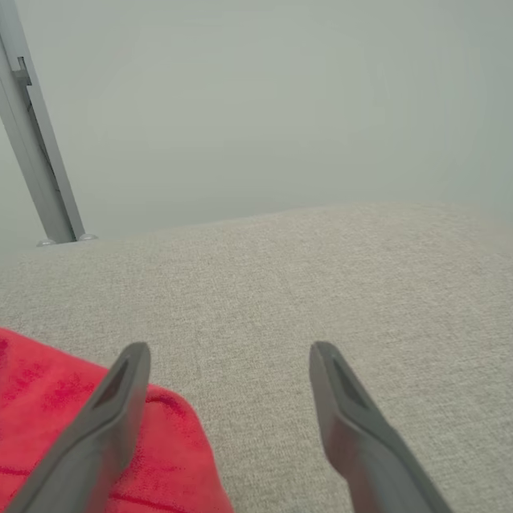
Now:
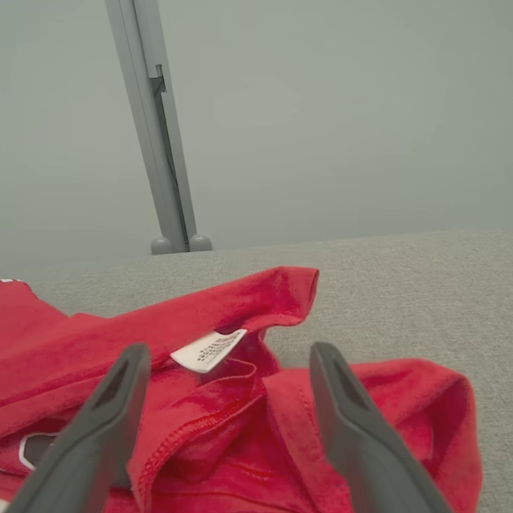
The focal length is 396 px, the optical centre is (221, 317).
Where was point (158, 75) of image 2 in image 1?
[21, 67]
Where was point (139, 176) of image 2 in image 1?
[14, 174]
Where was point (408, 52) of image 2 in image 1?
[270, 44]
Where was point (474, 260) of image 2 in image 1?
[326, 227]
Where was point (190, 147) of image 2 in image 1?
[66, 141]
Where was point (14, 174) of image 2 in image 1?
out of view
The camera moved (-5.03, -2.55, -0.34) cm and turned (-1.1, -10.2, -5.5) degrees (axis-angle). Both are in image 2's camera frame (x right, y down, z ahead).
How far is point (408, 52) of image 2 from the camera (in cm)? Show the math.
Same point in image 1: (270, 44)
Lens distortion: too large to triangulate
Depth by eye ≈ 52.8 cm
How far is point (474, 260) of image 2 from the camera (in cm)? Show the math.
Same point in image 1: (326, 227)
Lens distortion: small
Corrected for the turn = (326, 227) rotated by (1.1, 10.2, 5.5) degrees = (416, 227)
Parallax in x = 416 − 474 = -58 px
Pixels from centre = 416 − 221 = 195 px
Depth = (focal length × move right − pixels from centre × move ahead) ÷ parallax = (396 × (-5.03) − 195 × (-0.34)) ÷ (-58) = (-1991.88 − (-66.3)) ÷ (-58) = -1925.58 ÷ (-58) = 33.2 cm
